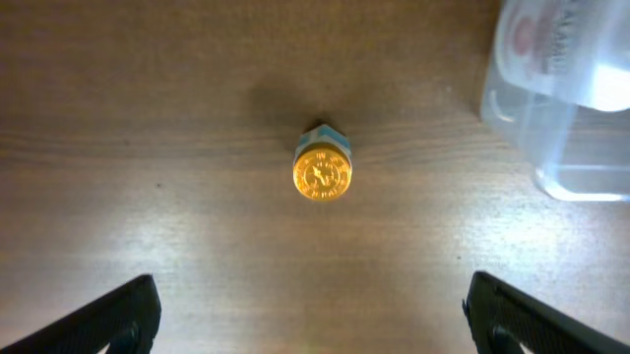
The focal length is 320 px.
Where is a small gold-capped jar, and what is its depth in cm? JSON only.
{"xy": [322, 165], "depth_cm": 21.3}
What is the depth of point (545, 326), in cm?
6.4
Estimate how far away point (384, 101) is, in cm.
24.5
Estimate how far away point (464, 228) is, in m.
0.287
